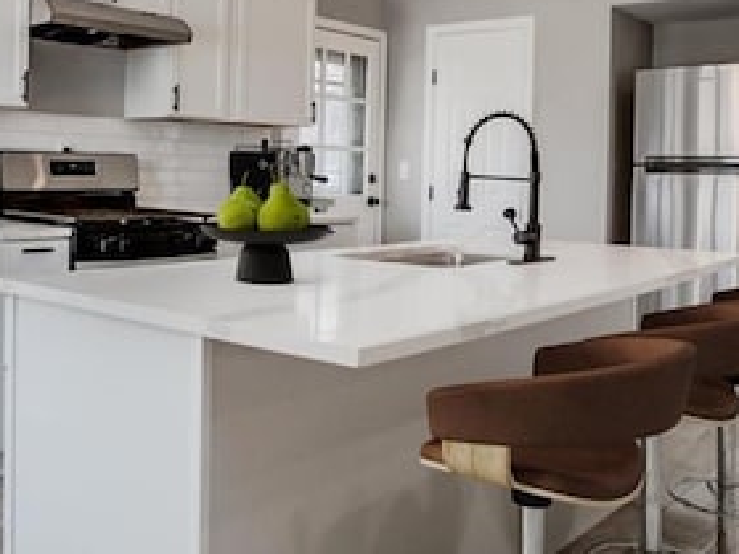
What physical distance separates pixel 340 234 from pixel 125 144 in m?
1.54

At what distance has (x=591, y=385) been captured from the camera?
150 centimetres

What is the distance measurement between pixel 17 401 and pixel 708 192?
4.01m

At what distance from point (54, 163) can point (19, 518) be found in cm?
231

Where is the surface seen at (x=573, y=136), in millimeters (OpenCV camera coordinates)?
(1230, -878, 5468)

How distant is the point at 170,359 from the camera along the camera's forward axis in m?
1.62

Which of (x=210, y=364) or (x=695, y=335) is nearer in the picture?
(x=210, y=364)

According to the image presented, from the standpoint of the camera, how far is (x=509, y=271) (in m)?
2.48

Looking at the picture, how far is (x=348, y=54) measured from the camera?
5831 mm

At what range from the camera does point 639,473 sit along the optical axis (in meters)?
1.82

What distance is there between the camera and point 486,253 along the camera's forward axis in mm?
2927

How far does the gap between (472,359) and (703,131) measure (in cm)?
301

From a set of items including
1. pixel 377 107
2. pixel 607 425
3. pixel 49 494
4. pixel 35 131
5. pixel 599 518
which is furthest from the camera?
pixel 377 107

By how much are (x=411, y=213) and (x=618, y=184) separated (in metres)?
1.38

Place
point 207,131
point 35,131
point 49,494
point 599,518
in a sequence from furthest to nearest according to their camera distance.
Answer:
point 207,131 > point 35,131 > point 599,518 > point 49,494

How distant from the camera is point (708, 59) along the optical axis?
578 centimetres

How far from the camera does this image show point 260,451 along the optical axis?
5.74 feet

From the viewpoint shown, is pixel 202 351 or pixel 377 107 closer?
pixel 202 351

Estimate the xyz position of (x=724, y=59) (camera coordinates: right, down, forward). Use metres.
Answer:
(2.22, -1.40, 5.71)

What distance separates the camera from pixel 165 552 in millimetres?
1670

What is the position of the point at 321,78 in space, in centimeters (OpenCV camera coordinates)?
(-32, -132, 563)

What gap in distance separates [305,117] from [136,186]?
1.11m

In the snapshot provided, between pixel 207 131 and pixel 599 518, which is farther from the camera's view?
pixel 207 131
